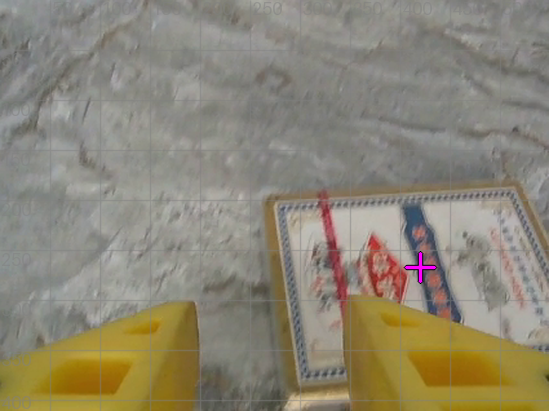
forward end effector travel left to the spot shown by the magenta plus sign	5 cm.
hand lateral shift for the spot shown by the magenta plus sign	Right 4 cm.
